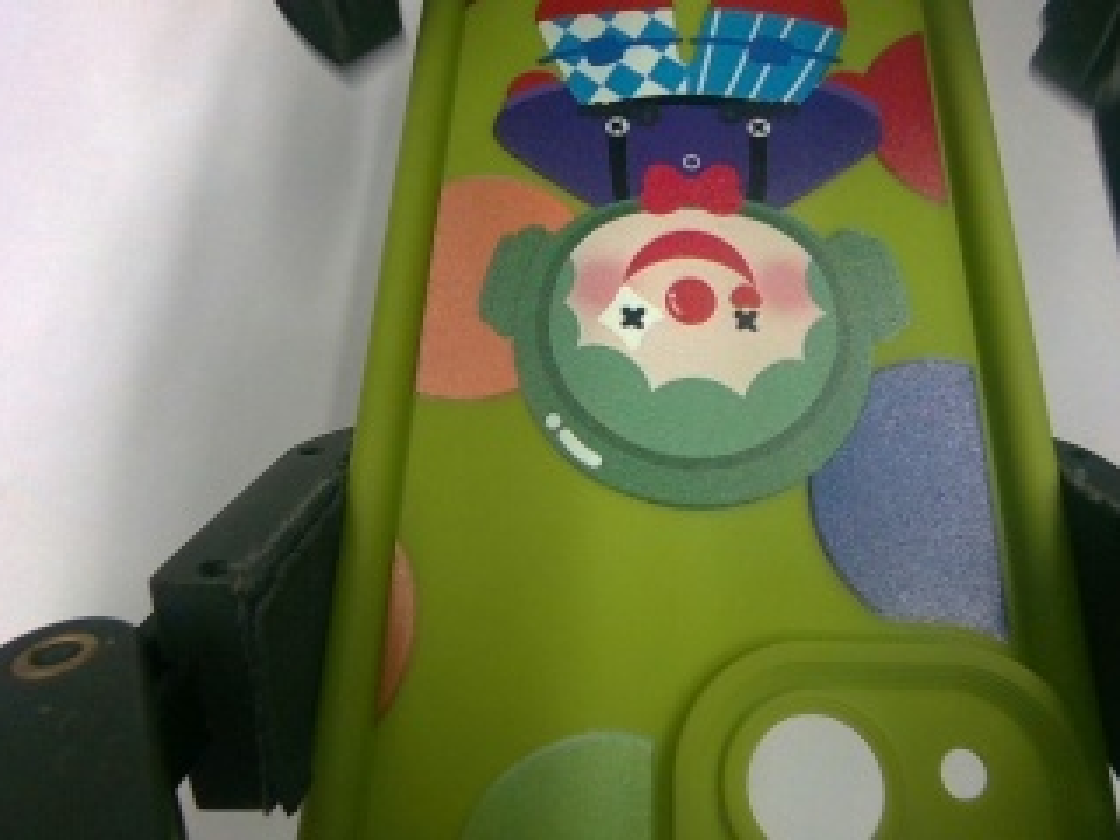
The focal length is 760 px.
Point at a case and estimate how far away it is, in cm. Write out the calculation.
Position in the image: (659, 579)
Endpoints: (362, 420), (1048, 420)
Span in pixels = 1048 - 362 = 686 px
Physical span ≈ 6.8 cm
Depth = focal length · physical span / span in pixels = 760 · 6.8 / 686 = 7.5 cm
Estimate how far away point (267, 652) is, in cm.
6.0
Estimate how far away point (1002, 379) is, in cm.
7.6
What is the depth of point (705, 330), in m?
0.079
